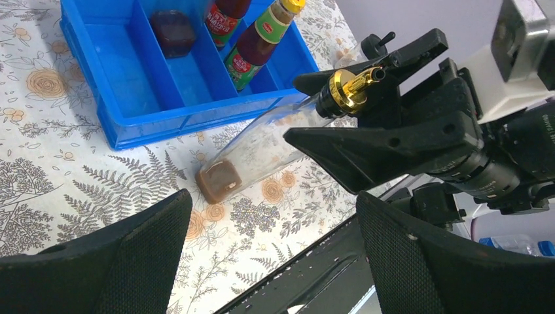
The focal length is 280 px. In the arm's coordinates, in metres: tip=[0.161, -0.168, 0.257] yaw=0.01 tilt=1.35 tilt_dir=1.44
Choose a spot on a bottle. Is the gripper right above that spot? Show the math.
Bottle: pixel (247, 58)
Where the gripper would land: (166, 249)
Offset right in the image ≈ 0.049 m
Offset up in the image ≈ 0.255 m
Image right, in the arm's axes = (cos(yaw), sin(yaw)) = (cos(0.01), sin(0.01)) = (1.000, 0.010)
Image up, in the arm's axes = (-sin(yaw), cos(yaw)) = (-0.010, 1.000)
Move = offset right × image right + offset up × image up = 0.049 × (1.000, 0.010) + 0.255 × (-0.010, 1.000) = (0.046, 0.255) m
Target = tip + move = (0.161, -0.168) + (0.046, 0.255) = (0.207, 0.087) m
Length of the move = √(0.046² + 0.255²) = 0.259 m
Lined up (within 0.02 m)? 0.259 ≥ 0.02, so no
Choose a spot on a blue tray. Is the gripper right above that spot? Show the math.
Blue tray: pixel (164, 98)
Where the gripper would land: (166, 249)
Offset right in the image ≈ -0.040 m
Offset up in the image ≈ 0.195 m
Image right, in the arm's axes = (cos(yaw), sin(yaw)) = (cos(0.01), sin(0.01)) = (1.000, 0.010)
Image up, in the arm's axes = (-sin(yaw), cos(yaw)) = (-0.010, 1.000)
Move = offset right × image right + offset up × image up = -0.040 × (1.000, 0.010) + 0.195 × (-0.010, 1.000) = (-0.042, 0.195) m
Target = tip + move = (0.161, -0.168) + (-0.042, 0.195) = (0.119, 0.027) m
Length of the move = √((-0.042)² + 0.195²) = 0.199 m
Lined up (within 0.02 m)? 0.199 ≥ 0.02, so no
